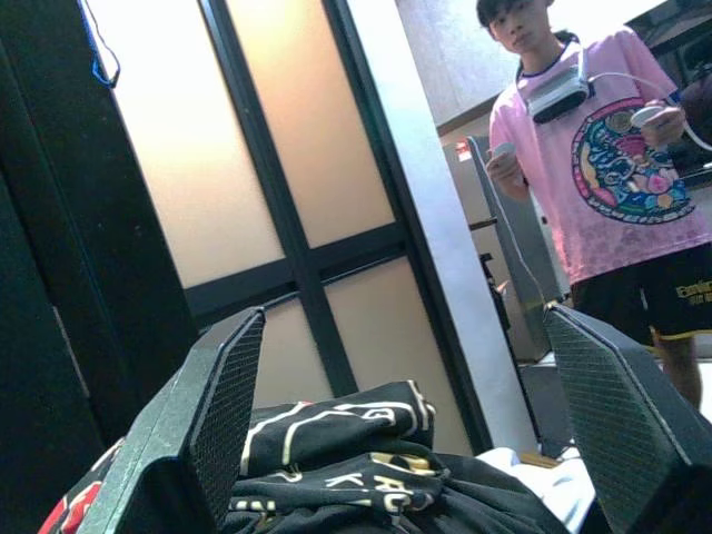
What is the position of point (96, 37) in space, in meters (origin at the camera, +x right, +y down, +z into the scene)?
(-0.331, -0.287, 0.561)

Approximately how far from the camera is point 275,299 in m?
0.911

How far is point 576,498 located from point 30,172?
0.581m

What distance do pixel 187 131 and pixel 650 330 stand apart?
3.888 feet

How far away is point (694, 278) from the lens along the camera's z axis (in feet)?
3.413

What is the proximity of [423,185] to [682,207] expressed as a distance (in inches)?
23.90

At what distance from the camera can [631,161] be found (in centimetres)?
107.0

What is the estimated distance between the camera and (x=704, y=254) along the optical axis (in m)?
1.032

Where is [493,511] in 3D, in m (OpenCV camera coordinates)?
(0.093, 0.169, 0.302)

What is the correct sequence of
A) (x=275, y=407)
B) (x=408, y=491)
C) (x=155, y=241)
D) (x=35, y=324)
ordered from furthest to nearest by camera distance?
(x=155, y=241)
(x=35, y=324)
(x=275, y=407)
(x=408, y=491)

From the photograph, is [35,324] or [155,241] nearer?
[35,324]

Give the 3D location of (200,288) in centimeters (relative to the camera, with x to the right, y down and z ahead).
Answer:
(-29.0, 4.7, 82.8)

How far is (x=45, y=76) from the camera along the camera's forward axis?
0.494 metres

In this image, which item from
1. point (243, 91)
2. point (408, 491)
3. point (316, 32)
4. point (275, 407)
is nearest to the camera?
point (408, 491)

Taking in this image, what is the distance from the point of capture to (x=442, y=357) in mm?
1117

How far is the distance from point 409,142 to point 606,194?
504 mm

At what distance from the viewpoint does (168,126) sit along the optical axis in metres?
0.847

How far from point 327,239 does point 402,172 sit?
27.5cm

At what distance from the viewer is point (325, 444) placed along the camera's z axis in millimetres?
294

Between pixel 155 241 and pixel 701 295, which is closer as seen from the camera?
pixel 155 241

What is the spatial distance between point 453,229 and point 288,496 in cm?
99.7

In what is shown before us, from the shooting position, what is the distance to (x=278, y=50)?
1.015 meters

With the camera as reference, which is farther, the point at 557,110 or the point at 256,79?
the point at 557,110
